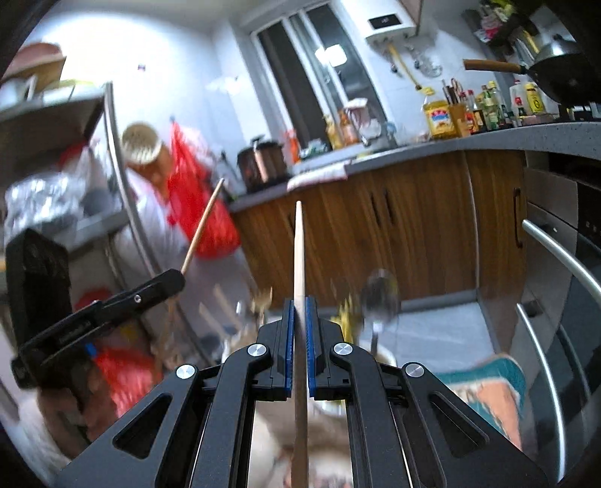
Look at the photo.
Quick one: depth of point (x=284, y=250)?
A: 60.7cm B: 30.6cm C: 120.3cm D: 238.5cm
C
Work out how far point (x=386, y=262) is from the camera's viewpoint.
A: 34.4cm B: 59.2cm C: 101.8cm D: 174.9cm
C
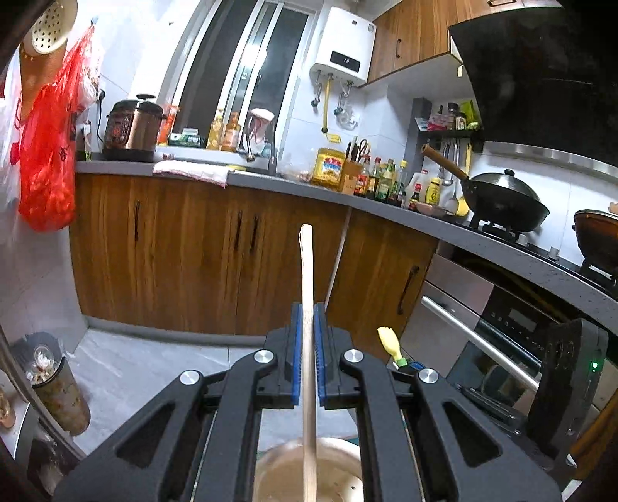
Quick one: depth of point (x=422, y=288)?
A: 31.4cm B: 105.5cm C: 57.6cm
C
Work out how far point (x=323, y=393) is from the camera's viewpoint.
A: 6.7cm B: 2.4cm C: 4.0cm
A
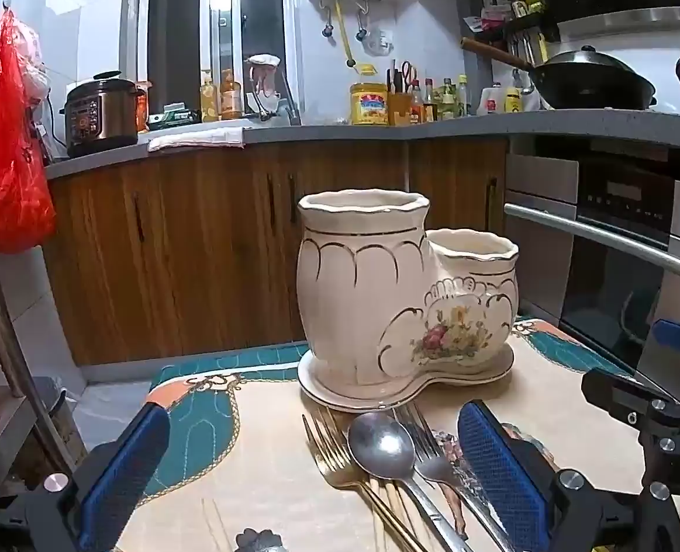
Quick one: depth of point (x=278, y=478)?
A: 38.6cm B: 19.3cm
B
Work out how far point (x=442, y=431) is from the camera's viewpoint.
A: 11.2cm B: 23.1cm C: 47.7cm D: 98.4cm
B
